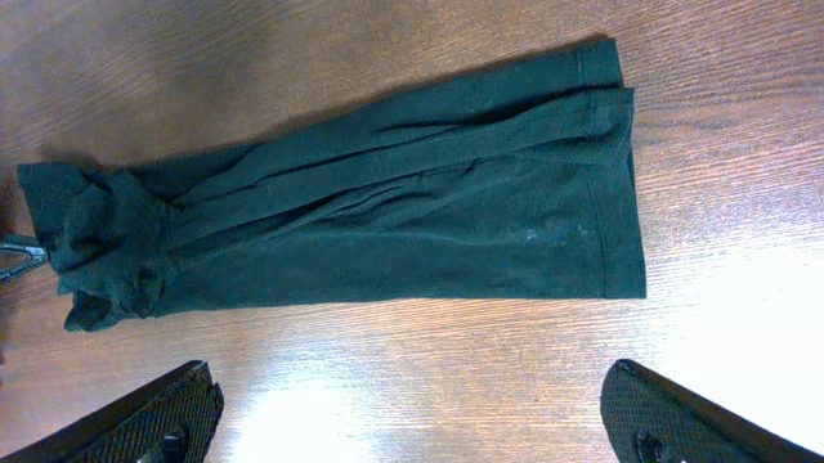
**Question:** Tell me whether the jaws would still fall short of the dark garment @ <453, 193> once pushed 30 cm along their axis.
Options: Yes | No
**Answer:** No

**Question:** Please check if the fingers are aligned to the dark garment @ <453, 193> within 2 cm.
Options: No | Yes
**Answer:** No

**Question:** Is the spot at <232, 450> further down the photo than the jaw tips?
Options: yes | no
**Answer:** yes

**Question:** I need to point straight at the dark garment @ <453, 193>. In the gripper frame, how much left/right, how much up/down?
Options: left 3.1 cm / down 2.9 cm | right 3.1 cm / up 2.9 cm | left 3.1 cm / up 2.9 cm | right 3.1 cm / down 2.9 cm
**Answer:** right 3.1 cm / down 2.9 cm

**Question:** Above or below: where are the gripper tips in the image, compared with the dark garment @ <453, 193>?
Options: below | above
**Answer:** below

